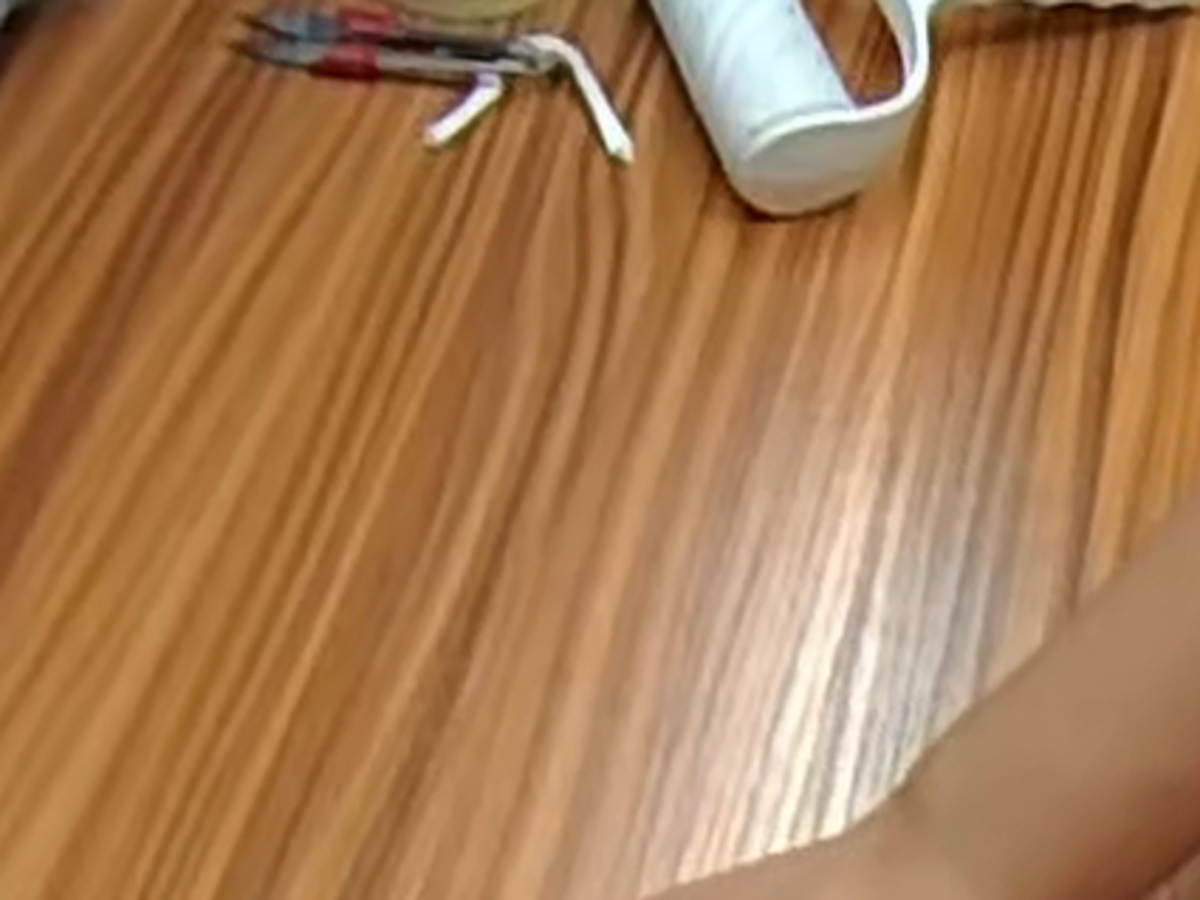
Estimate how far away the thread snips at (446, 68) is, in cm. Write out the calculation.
Edge pixels: (252, 58), (617, 110)
Physical size ≈ 11.2 cm
Apparent size = √((617 − 252)² + (110 − 58)²) = 369 px
Focal length ≈ 2240 px
Depth = focal length × physical size / apparent size = 2240 × 11.2 / 369 = 68.0 cm
